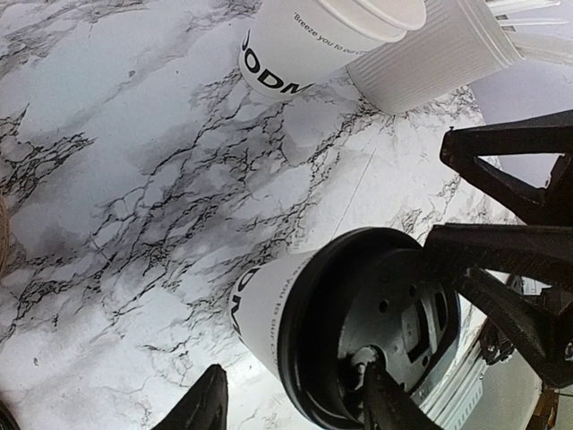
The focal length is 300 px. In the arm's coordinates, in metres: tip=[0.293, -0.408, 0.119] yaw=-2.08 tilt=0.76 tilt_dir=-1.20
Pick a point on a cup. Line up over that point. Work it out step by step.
Cup: pixel (299, 40)
Spot straight below the gripper: (294, 378)
Offset right in the picture ≈ 0.026 m
Offset up in the picture ≈ 0.165 m
Picture right, in the arm's axes = (cos(yaw), sin(yaw)) = (cos(-2.08), sin(-2.08)) = (-0.487, -0.873)
Picture up, in the arm's axes = (-sin(yaw), cos(yaw)) = (0.873, -0.487)
Move = offset right × picture right + offset up × picture up = 0.026 × (-0.487, -0.873) + 0.165 × (0.873, -0.487) = (0.131, -0.103) m
New position = tip + move = (0.293, -0.408) + (0.131, -0.103) = (0.424, -0.511) m
Distance to move = √(0.131² + (-0.103)²) = 0.167 m
Lined up already (within 0.02 m)? 0.167 ≥ 0.02, so no
